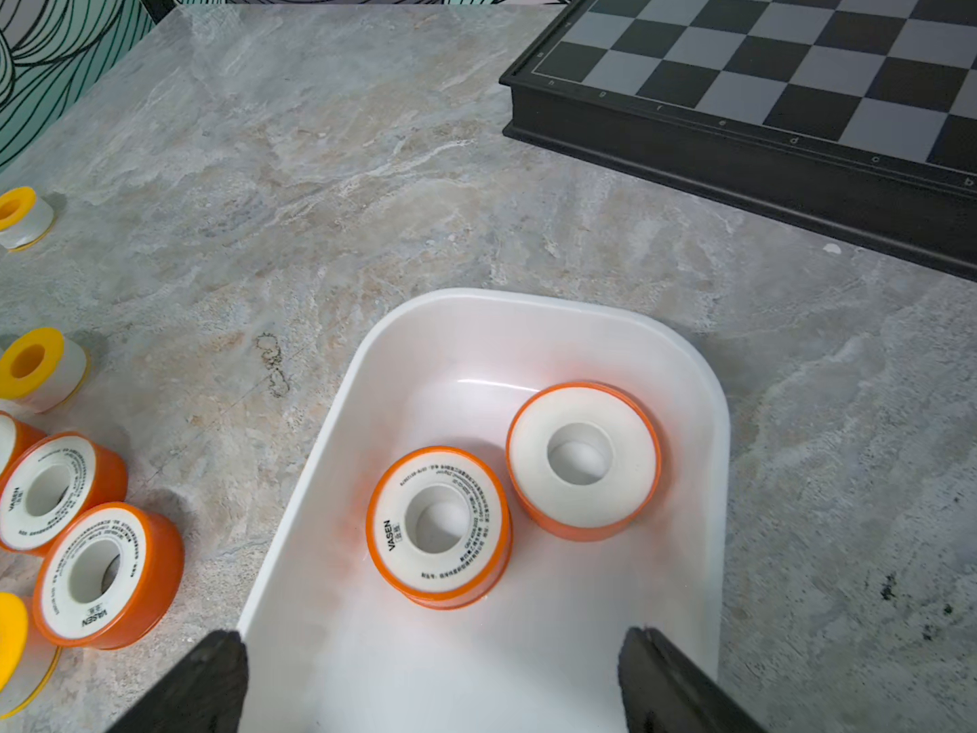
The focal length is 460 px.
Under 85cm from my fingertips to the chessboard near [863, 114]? Yes.
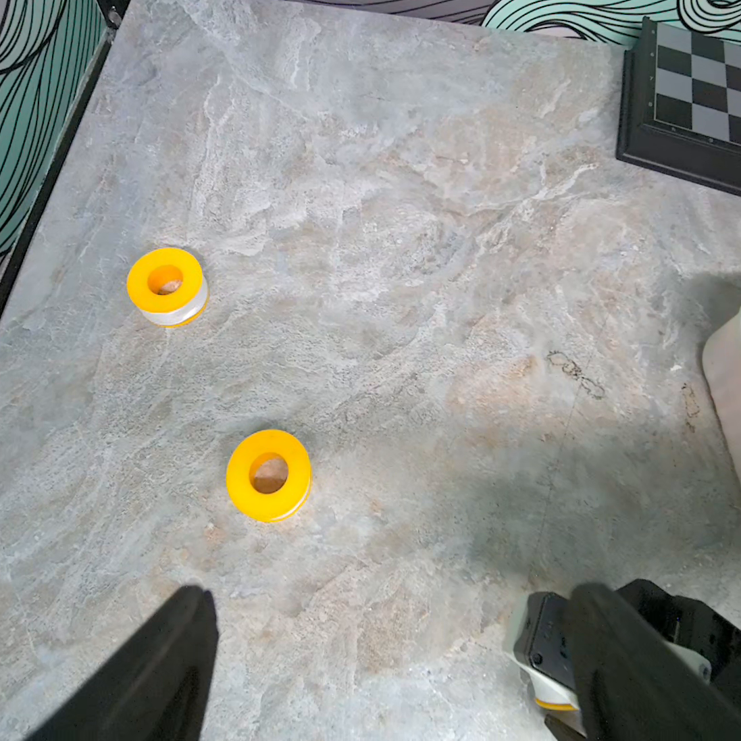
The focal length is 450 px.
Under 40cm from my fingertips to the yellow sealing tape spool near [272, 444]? Yes.
